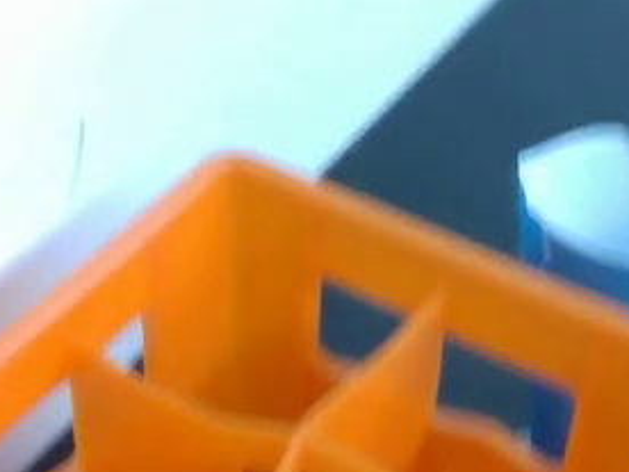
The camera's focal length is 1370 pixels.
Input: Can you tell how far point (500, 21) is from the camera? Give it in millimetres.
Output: 718 mm
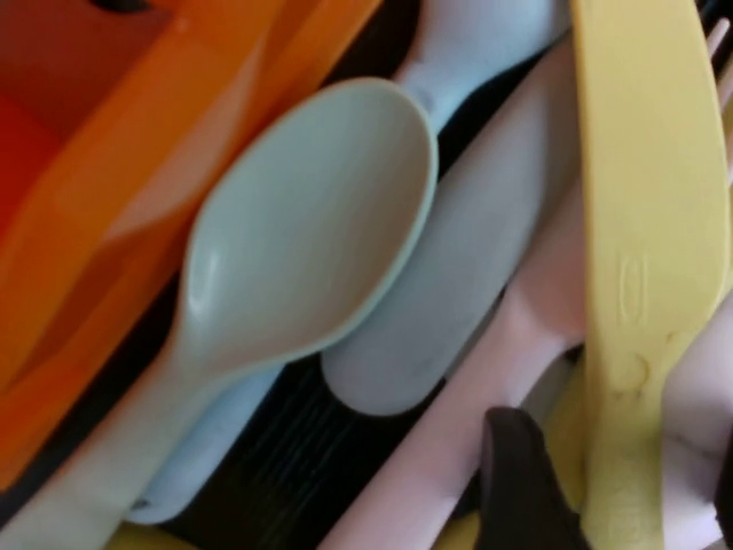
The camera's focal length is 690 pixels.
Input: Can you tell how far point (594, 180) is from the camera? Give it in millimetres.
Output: 114 mm
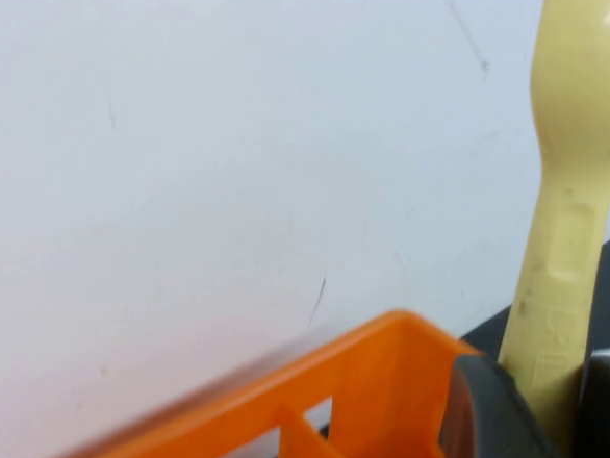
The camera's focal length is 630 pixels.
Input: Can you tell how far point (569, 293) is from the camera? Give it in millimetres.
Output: 117 mm
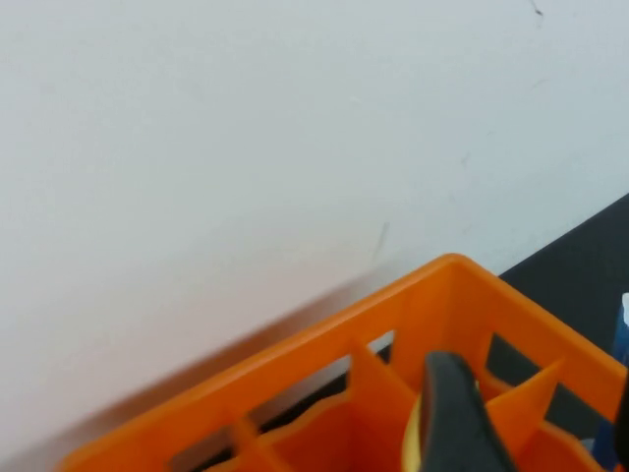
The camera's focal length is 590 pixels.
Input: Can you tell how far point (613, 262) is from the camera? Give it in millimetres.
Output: 573 mm
